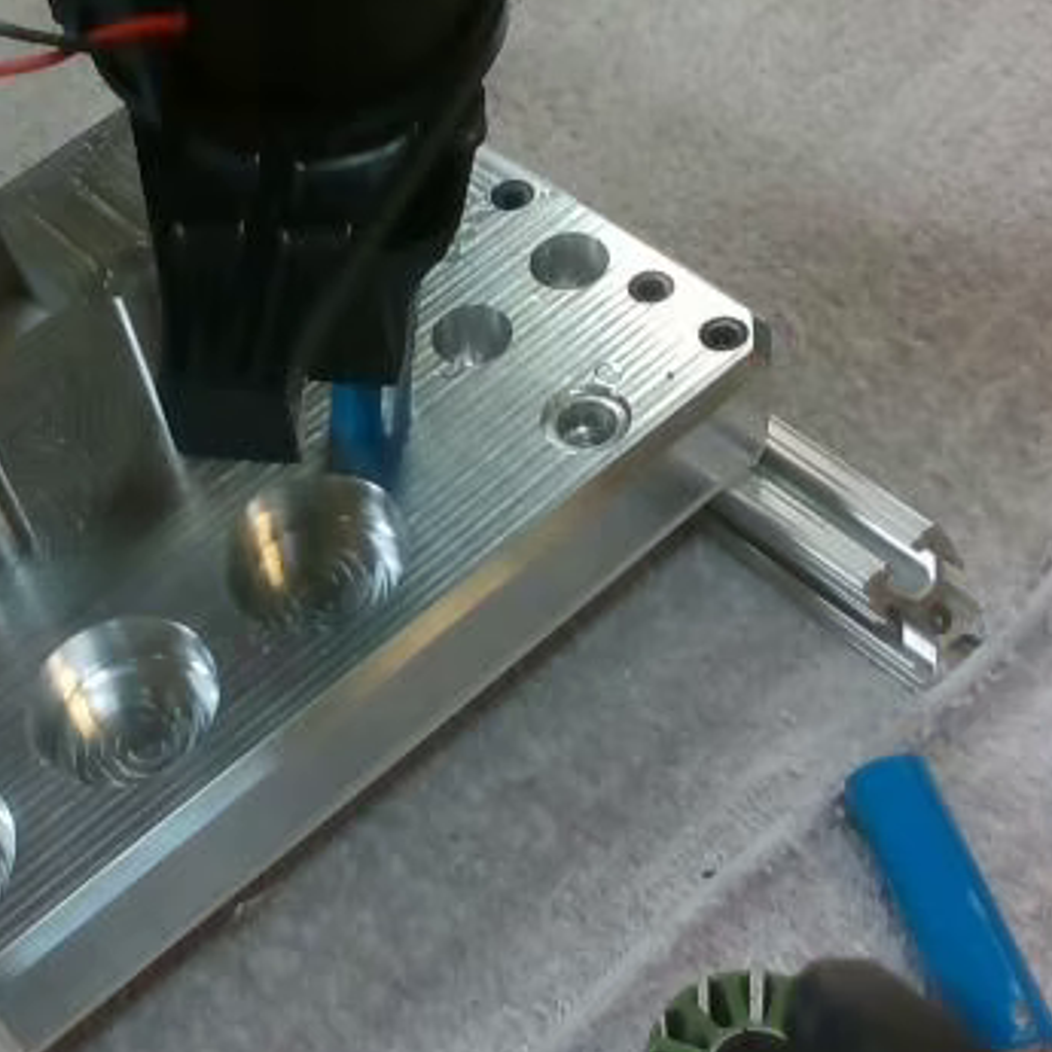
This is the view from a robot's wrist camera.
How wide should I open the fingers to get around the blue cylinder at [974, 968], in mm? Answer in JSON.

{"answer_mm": 17}

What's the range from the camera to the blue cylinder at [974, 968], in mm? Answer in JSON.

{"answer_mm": 361}

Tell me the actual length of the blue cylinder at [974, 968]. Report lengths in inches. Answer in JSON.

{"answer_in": 2.5}

